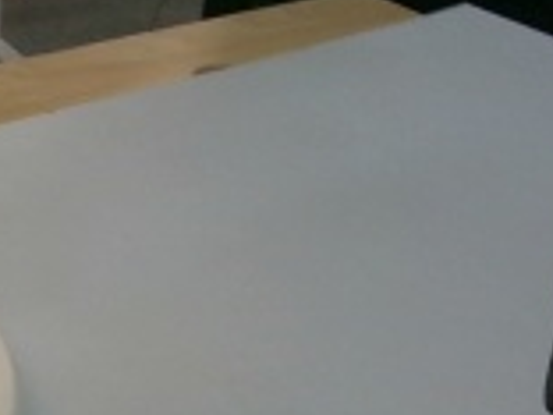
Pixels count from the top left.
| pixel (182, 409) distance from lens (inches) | 9.7 |
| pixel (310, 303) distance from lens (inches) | 12.1 |
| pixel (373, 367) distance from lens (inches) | 11.3 |
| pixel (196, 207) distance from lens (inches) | 13.5 |
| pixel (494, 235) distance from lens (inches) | 15.0 |
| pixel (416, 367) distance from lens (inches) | 11.5 |
